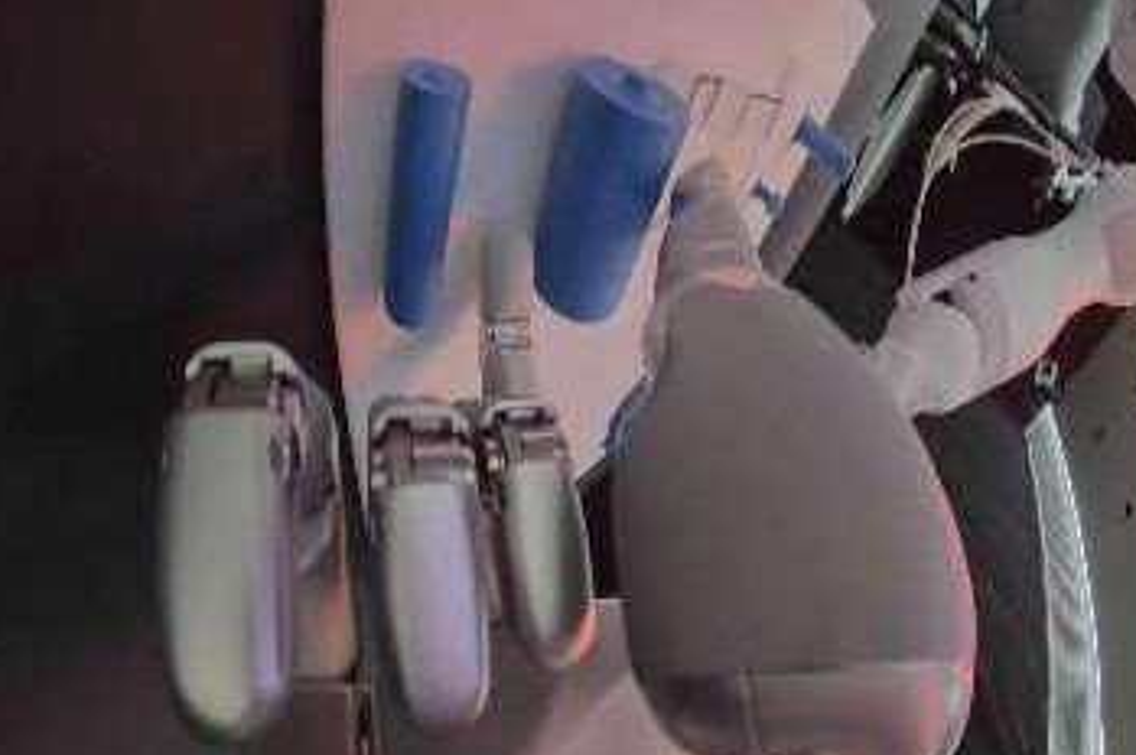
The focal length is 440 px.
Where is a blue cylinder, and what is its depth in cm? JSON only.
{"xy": [620, 141], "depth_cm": 10.5}
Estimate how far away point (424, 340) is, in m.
0.135
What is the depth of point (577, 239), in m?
0.125
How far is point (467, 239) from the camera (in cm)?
12.3
